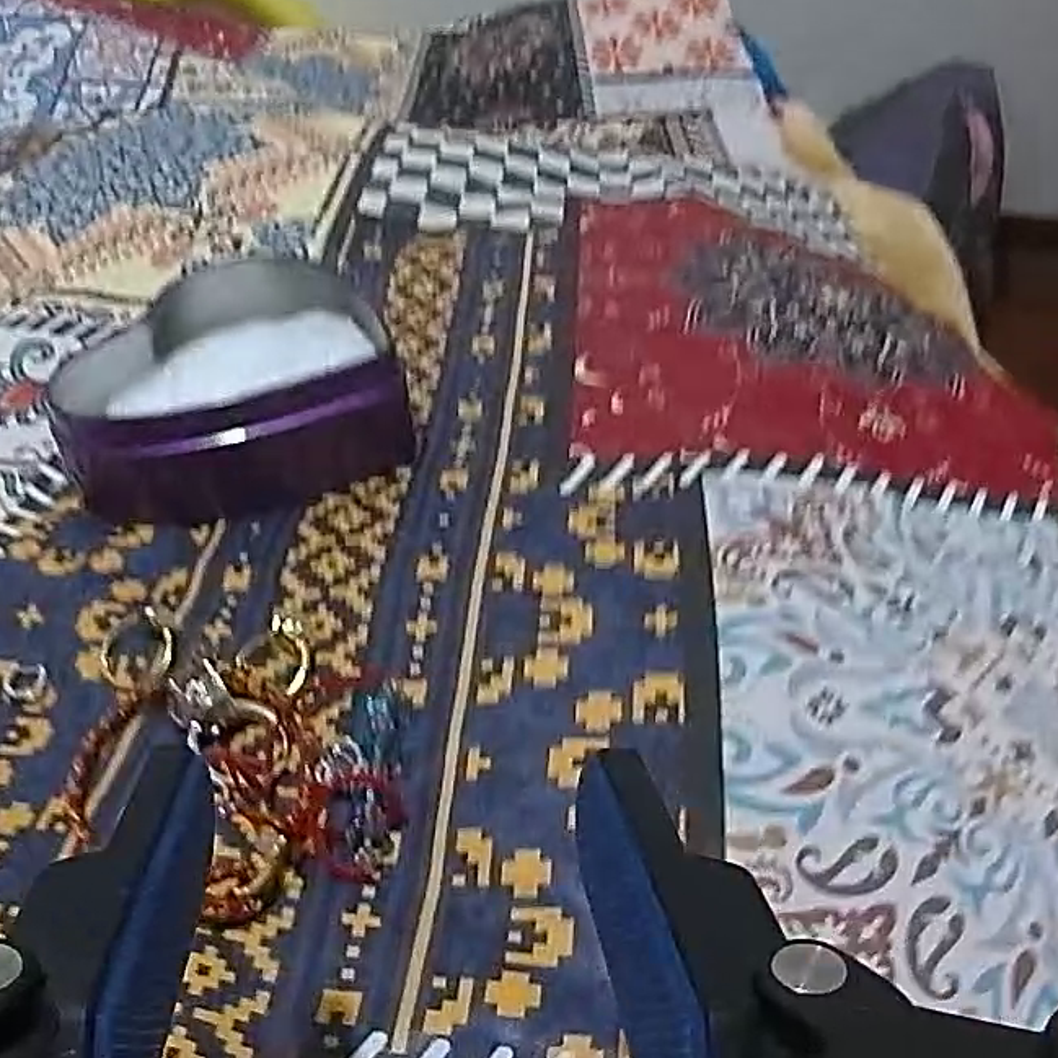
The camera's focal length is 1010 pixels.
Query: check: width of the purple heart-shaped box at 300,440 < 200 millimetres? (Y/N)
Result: Y
